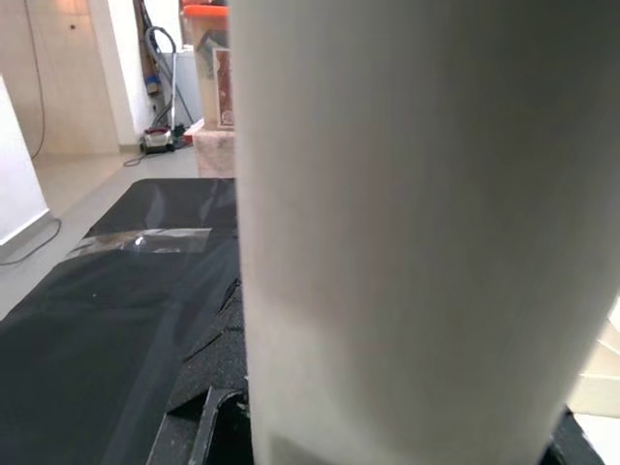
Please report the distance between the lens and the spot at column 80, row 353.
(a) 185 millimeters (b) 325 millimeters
b
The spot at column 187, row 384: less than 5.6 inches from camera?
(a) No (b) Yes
b
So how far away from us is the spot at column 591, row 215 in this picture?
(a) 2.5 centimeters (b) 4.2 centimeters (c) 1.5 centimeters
b
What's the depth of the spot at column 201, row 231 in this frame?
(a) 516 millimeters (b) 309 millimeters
a
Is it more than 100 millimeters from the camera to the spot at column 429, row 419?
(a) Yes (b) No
b
